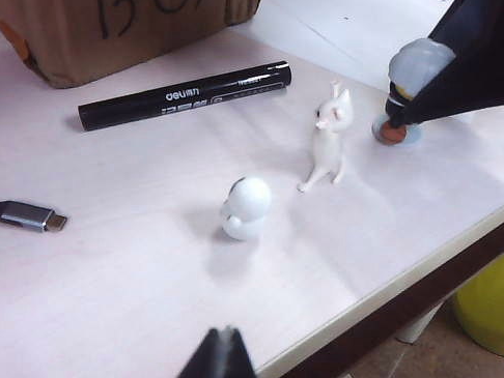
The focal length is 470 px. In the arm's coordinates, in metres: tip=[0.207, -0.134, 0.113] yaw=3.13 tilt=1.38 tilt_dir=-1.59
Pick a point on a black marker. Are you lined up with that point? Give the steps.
Black marker: at (186, 95)
Going straight down, the gripper lands: below the image
Error right in the image ≈ -0.041 m
Error up in the image ≈ 0.204 m
Image right, in the arm's axes = (cos(yaw), sin(yaw)) = (cos(3.13), sin(3.13)) = (-1.000, 0.012)
Image up, in the arm's axes = (-sin(yaw), cos(yaw)) = (-0.012, -1.000)
Move = error right × image right + error up × image up = -0.041 × (-1.000, 0.012) + 0.204 × (-0.012, -1.000) = (0.039, -0.204) m
Goal = tip + move = (0.207, -0.134) + (0.039, -0.204) = (0.246, -0.338) m
Distance to move = √(0.039² + (-0.204)²) = 0.208 m
Lined up (within 0.02 m)? 0.208 ≥ 0.02, so no
